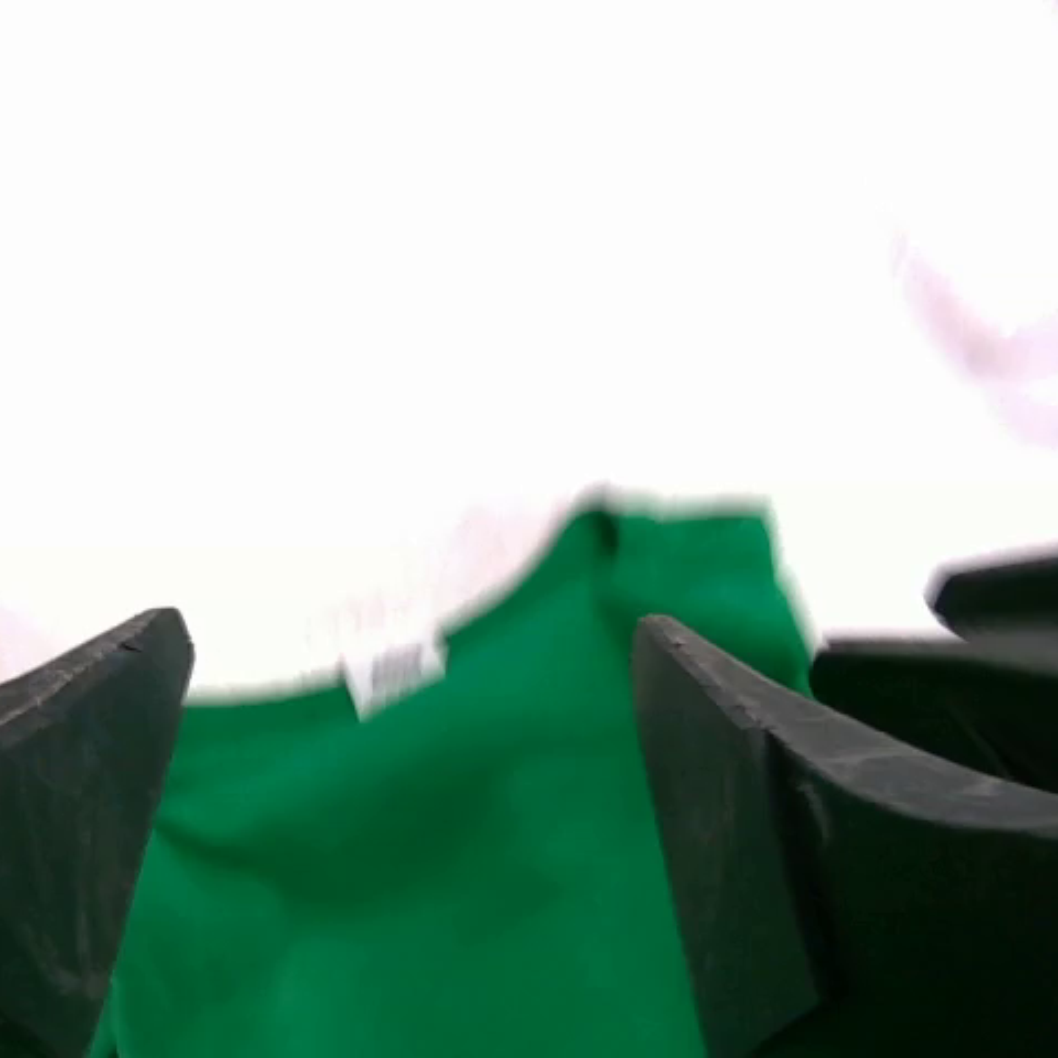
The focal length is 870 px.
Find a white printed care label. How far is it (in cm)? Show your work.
Location: (391, 673)
Endpoints: (351, 689), (445, 665)
Span in the image = sqrt((445 - 351)^2 + (689 - 665)^2) = 97 px
Physical span: about 3.1 cm
Distance from the camera = focal length * physical span / span in the image = 870 * 3.1 / 97 = 27.8 cm
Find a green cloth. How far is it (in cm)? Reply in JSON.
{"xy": [424, 880], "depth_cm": 22.7}
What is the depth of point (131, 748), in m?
0.124
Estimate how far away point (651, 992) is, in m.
0.230
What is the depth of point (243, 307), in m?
0.301
